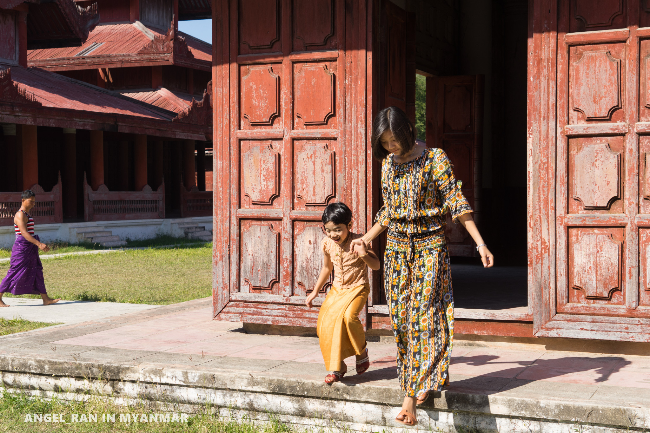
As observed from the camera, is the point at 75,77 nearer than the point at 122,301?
No

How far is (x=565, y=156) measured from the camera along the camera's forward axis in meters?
4.96

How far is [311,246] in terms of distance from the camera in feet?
18.9

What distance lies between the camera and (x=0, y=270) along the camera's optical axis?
1264 centimetres

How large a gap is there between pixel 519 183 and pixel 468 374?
6076 mm

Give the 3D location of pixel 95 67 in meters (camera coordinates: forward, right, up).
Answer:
(24.53, -8.16, 5.31)

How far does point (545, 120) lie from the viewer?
5012 mm

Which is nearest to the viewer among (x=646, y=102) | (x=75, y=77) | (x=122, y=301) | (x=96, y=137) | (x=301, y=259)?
(x=646, y=102)

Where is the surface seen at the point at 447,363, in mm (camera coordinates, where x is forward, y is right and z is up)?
(3807, 677, -809)

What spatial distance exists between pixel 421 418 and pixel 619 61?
285 cm

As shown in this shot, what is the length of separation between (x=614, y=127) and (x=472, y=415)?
2.33 meters

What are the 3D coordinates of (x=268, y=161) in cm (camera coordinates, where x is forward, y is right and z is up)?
(591, -48, 47)

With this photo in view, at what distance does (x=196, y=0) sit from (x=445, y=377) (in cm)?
2886

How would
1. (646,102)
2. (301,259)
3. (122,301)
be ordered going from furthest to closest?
(122,301), (301,259), (646,102)

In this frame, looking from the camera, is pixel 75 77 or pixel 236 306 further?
pixel 75 77

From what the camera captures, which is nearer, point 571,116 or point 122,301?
point 571,116

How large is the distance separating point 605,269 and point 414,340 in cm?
185

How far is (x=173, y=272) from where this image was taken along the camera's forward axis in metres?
12.9

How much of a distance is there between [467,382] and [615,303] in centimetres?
147

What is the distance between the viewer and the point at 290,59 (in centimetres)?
582

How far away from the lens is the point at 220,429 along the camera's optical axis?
434 centimetres

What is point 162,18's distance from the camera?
28.1 meters

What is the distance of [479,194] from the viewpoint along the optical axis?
9703 millimetres
